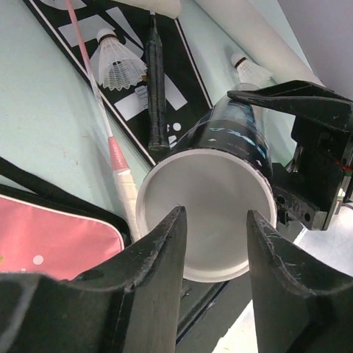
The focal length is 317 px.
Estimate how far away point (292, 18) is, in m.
0.797
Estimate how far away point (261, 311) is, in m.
0.102
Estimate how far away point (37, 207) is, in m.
0.360
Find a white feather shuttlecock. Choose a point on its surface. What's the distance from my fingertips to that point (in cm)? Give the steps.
Where the fingertips would meet: pixel (214, 215), depth ≈ 14.9 cm
White feather shuttlecock: pixel (117, 62), depth ≈ 44.4 cm
Forward = object depth - fingertip depth = 44.4 - 14.9 = 29.5 cm
Right of the fingertips ≈ -14.1 cm
Down from the fingertips ≈ -18.0 cm
Distance = √(forward² + right² + down²) = √(29.5² + (-14.1)² + (-18.0)²) = 37.3 cm
